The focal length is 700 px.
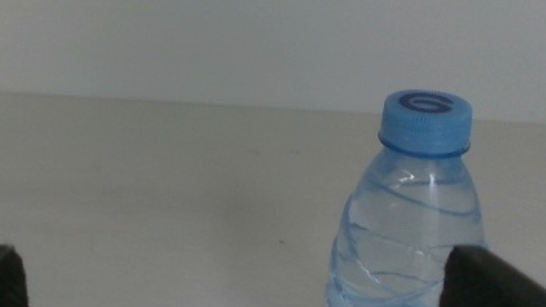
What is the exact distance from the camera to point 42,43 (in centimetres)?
63.9

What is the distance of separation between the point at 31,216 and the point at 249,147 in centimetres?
19.4

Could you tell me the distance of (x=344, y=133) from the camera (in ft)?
2.05

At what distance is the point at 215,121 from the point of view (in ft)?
2.08

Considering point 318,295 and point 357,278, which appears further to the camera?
point 318,295

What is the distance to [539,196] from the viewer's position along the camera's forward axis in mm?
539

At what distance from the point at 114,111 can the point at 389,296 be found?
0.44 metres

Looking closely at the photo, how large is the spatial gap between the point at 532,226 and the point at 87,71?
0.40 metres

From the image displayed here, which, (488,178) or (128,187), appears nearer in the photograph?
(128,187)

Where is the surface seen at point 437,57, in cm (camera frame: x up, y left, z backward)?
(8.4, -14.3, -62.9)

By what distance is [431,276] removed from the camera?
0.26 meters

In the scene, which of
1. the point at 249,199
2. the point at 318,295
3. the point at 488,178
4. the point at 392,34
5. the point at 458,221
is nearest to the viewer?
the point at 458,221

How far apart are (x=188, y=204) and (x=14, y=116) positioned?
231 millimetres

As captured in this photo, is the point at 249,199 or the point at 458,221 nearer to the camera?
the point at 458,221

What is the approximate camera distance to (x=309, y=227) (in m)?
0.48

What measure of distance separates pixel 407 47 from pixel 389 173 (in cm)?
39.0

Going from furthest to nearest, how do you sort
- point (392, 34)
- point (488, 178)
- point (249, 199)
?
point (392, 34), point (488, 178), point (249, 199)

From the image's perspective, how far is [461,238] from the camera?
264 millimetres

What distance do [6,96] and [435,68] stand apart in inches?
16.12

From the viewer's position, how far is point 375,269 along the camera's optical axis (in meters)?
0.27

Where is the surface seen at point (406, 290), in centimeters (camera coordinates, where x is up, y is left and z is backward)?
(-4.9, -4.7, -26.4)

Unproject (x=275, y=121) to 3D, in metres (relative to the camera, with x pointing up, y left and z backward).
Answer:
(0.030, -0.002, -0.640)

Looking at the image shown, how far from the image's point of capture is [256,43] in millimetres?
631
